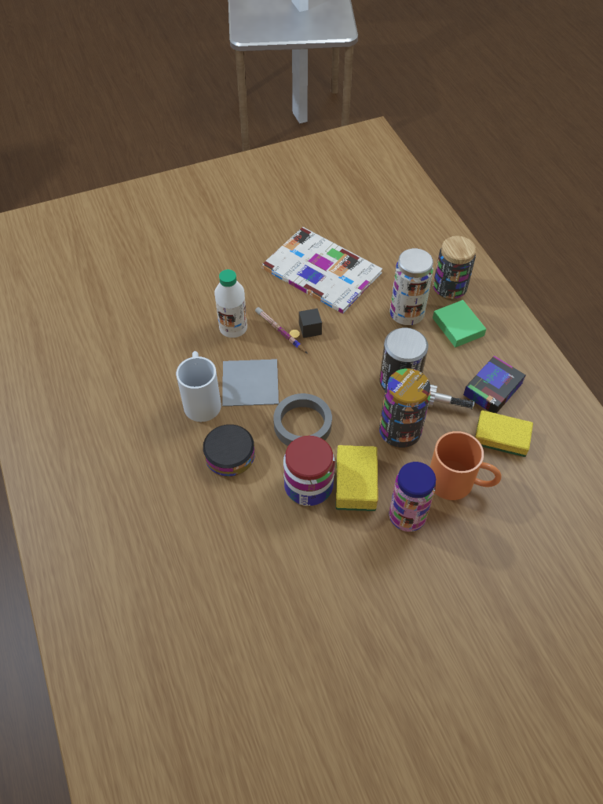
The distance of the cube at pixel <310, 323> from the jar at pixel <454, 267> is about 0.29 m.
The distance between the lens and the jar at pixel <454, 267> is 1.43 m.
The range from the camera to the spot at <395, 238> is 1.60 m.
Between the box at pixel <494, 385> and the spot at <284, 63>, the object deeper in the scene is the spot at <284, 63>.
Seen from the camera, the cube at pixel <310, 323> lies at a depth of 1.43 m.
From the viewpoint of this photo, the spot at <230, 429> is 1.30 m away.
